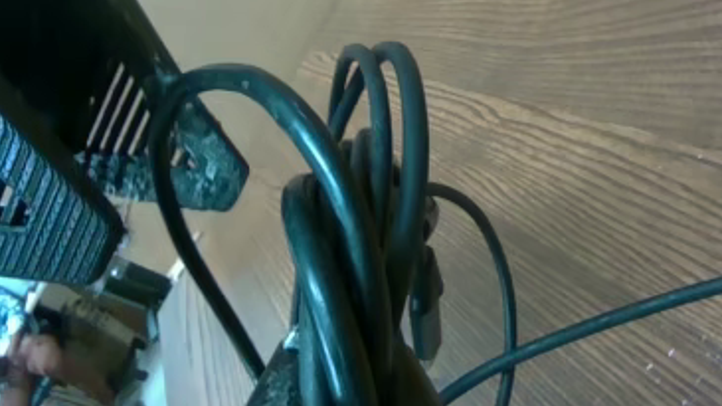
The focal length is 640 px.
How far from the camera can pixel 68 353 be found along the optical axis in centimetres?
341.4

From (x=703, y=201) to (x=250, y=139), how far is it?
69.6 cm

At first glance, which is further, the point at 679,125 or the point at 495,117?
the point at 495,117

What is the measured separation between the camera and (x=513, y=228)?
0.367 metres

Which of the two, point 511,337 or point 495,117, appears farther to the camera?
point 495,117

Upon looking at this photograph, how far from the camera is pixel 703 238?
26.5 centimetres

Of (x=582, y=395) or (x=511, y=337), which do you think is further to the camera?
(x=511, y=337)

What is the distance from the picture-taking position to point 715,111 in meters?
0.285

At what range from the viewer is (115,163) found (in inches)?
7.20

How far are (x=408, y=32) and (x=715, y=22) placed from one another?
346 mm

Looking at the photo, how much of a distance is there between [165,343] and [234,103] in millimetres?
320

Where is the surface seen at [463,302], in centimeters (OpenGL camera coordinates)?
(5.9, -5.6, -37.5)

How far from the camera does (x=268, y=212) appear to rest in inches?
28.30

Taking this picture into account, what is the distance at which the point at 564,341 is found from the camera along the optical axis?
30.0 centimetres

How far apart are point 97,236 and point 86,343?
3755 mm

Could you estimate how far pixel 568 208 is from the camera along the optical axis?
336 mm

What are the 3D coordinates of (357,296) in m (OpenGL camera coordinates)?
(0.000, -0.011, -0.081)

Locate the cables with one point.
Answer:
(351,254)
